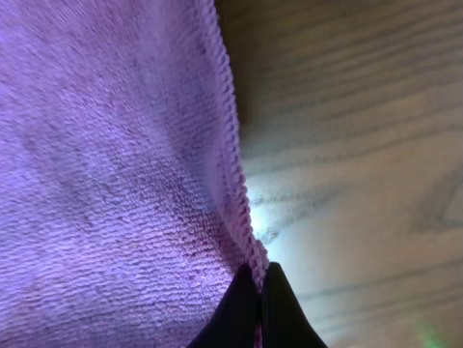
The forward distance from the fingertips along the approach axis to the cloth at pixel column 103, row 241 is 1.5 inches.
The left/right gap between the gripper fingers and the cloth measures 2.6 inches to the left.
